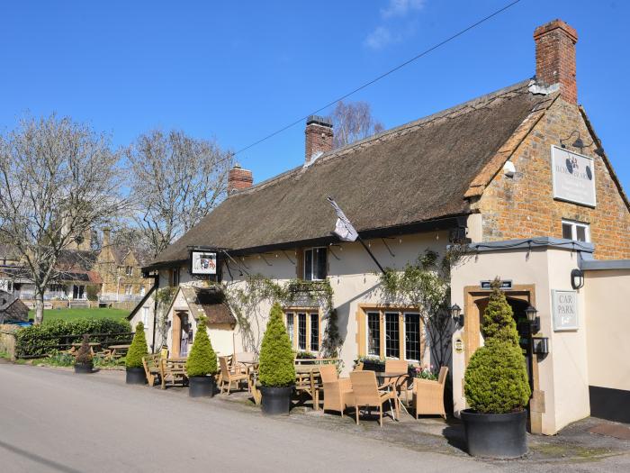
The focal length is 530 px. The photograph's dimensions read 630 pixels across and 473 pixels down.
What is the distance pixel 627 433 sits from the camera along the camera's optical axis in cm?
870

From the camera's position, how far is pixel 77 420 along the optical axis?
9.99m

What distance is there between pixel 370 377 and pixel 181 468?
151 inches

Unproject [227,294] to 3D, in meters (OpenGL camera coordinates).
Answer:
(-3.16, -2.07, -19.06)

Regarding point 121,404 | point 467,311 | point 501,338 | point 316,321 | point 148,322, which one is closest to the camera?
point 501,338

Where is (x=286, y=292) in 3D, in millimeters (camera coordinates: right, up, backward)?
(-853, -1678, -15930)

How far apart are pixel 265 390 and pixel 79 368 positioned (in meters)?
10.9

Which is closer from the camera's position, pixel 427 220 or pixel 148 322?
pixel 427 220

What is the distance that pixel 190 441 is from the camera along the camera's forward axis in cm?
834

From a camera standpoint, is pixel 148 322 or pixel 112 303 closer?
pixel 148 322

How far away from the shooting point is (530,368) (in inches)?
381

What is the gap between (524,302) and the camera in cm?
989

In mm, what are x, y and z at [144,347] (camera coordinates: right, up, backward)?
(-5187, -3367, -16109)

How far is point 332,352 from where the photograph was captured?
14000mm

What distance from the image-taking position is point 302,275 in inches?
619

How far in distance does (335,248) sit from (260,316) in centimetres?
427

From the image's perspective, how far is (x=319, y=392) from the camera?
41.9ft

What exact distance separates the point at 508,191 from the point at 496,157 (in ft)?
2.53

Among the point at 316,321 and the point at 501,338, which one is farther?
the point at 316,321

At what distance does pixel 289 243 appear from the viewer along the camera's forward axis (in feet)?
50.2

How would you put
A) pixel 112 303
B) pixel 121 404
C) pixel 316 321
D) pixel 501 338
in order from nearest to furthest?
pixel 501 338 < pixel 121 404 < pixel 316 321 < pixel 112 303

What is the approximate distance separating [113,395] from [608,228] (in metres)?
13.5

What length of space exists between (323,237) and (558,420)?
283 inches
